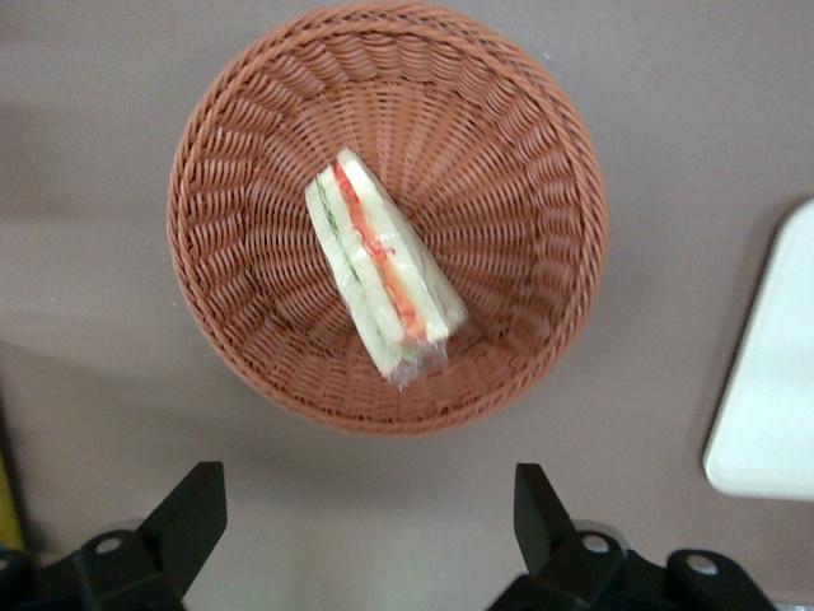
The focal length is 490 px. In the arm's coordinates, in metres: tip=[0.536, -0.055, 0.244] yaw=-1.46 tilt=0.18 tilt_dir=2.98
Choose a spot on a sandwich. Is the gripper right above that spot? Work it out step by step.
Sandwich: pixel (379, 267)
Going straight down, the gripper lands at: (397, 337)
Gap right in the picture ≈ -0.012 m
Gap up in the picture ≈ 0.031 m
Picture right, in the arm's axes = (cos(yaw), sin(yaw)) = (cos(-1.46), sin(-1.46)) = (0.111, -0.994)
Picture up, in the arm's axes = (-sin(yaw), cos(yaw)) = (0.994, 0.111)
Move = gap right · picture right + gap up · picture up = -0.012 · (0.111, -0.994) + 0.031 · (0.994, 0.111) = (0.029, 0.015) m
New position = tip + move = (0.536, -0.055) + (0.029, 0.015) = (0.565, -0.040) m
Distance to move = √(0.029² + 0.015²) = 0.033 m
Lined up (within 0.02 m)? 0.033 ≥ 0.02, so no
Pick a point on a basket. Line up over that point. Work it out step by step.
Basket: pixel (534, 167)
Going straight down, the gripper lands at: (397, 337)
Gap right in the picture ≈ 0.090 m
Gap up in the picture ≈ 0.084 m
Picture right, in the arm's axes = (cos(yaw), sin(yaw)) = (cos(-1.46), sin(-1.46)) = (0.111, -0.994)
Picture up, in the arm's axes = (-sin(yaw), cos(yaw)) = (0.994, 0.111)
Move = gap right · picture right + gap up · picture up = 0.090 · (0.111, -0.994) + 0.084 · (0.994, 0.111) = (0.093, -0.080) m
New position = tip + move = (0.536, -0.055) + (0.093, -0.080) = (0.629, -0.135) m
Distance to move = √(0.093² + (-0.080)²) = 0.123 m
Lined up to begin with (within 0.02 m)? 0.123 ≥ 0.02, so no
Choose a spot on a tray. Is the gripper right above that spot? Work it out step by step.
Tray: pixel (770, 396)
Going straight down, the gripper lands at: (397, 337)
Gap right in the picture ≈ 0.306 m
Gap up in the picture ≈ -0.106 m
Picture right, in the arm's axes = (cos(yaw), sin(yaw)) = (cos(-1.46), sin(-1.46)) = (0.111, -0.994)
Picture up, in the arm's axes = (-sin(yaw), cos(yaw)) = (0.994, 0.111)
Move = gap right · picture right + gap up · picture up = 0.306 · (0.111, -0.994) + (-0.106) · (0.994, 0.111) = (-0.071, -0.316) m
New position = tip + move = (0.536, -0.055) + (-0.071, -0.316) = (0.465, -0.371) m
Distance to move = √((-0.071)² + (-0.316)²) = 0.324 m
Lined up (within 0.02 m)? 0.324 ≥ 0.02, so no
